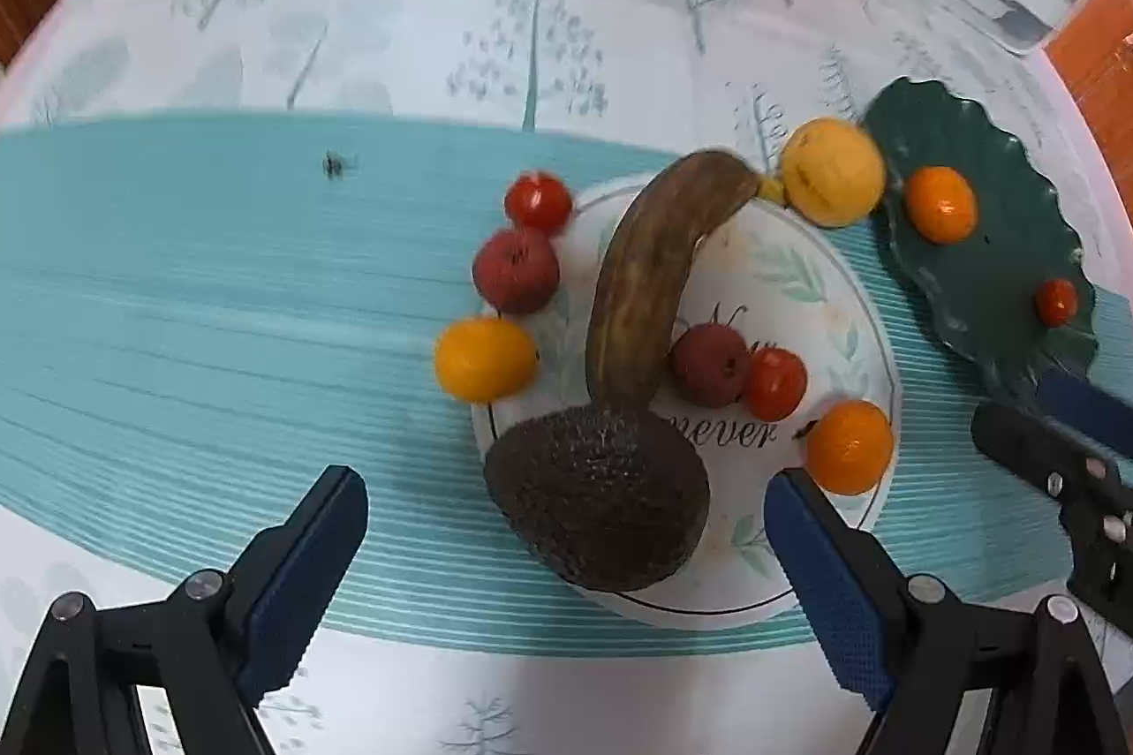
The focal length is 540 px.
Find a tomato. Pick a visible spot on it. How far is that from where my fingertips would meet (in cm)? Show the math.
Where the fingertips would meet: at (558, 468), depth ≈ 13.1 cm
Tomato: at (539, 203), depth ≈ 21.5 cm
Forward = object depth − fingertip depth = 21.5 − 13.1 = 8.4 cm
Right of the fingertips ≈ -0.8 cm
Down from the fingertips ≈ -8.5 cm
Total distance = √(forward² + right² + down²) = √(8.4² + (-0.8)² + (-8.5)²) = 12.0 cm
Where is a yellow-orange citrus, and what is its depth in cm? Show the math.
Position in the image: (485, 357)
Edges: (434, 370), (537, 348)
Apparent span = √((537 − 434)² + (370 − 348)²) = 105 px
Real span ≈ 3.7 cm
Depth = focal length × real span / apparent span = 540 × 3.7 / 105 = 19.0 cm
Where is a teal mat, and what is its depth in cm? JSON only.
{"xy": [165, 329], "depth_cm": 19.5}
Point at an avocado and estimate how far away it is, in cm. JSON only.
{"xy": [597, 497], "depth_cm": 14.5}
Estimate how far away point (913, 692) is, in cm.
4.7
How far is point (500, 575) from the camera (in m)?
0.18
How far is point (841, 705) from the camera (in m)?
0.18
